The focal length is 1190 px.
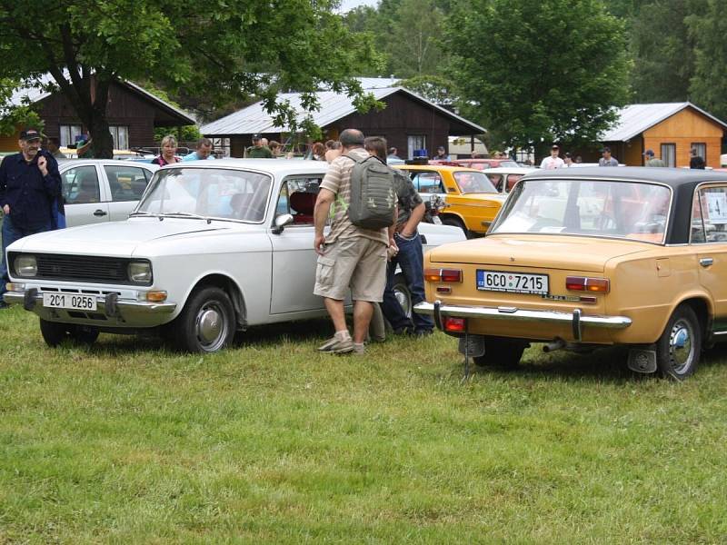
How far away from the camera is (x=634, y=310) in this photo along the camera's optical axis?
308 inches

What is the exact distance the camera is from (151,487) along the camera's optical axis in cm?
554

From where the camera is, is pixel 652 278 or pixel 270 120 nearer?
pixel 652 278

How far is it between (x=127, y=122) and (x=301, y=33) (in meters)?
28.2

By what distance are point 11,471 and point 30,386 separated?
2.36 metres

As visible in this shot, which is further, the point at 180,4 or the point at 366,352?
the point at 180,4

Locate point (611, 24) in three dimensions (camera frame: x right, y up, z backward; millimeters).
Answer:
(9714, 9749, -46875)

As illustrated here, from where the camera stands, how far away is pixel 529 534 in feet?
16.2

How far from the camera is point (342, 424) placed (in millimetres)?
6887

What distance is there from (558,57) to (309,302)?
38.7 metres

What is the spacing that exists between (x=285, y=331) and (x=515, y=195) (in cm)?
293

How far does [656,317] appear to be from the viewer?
26.3 feet

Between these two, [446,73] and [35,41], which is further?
[446,73]

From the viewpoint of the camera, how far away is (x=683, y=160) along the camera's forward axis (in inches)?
2454

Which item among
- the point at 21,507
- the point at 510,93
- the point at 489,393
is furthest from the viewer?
the point at 510,93

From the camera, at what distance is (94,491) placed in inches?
215

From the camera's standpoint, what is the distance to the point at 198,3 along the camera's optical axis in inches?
827

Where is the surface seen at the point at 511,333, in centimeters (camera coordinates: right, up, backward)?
(103, -43, -830)

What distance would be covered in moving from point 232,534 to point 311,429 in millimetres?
1960

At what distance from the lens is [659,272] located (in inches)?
316

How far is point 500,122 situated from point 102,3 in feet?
104

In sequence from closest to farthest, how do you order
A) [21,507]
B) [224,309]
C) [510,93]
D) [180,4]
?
[21,507] → [224,309] → [180,4] → [510,93]

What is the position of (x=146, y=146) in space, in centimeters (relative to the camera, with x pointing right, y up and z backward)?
(-893, 518, -4922)
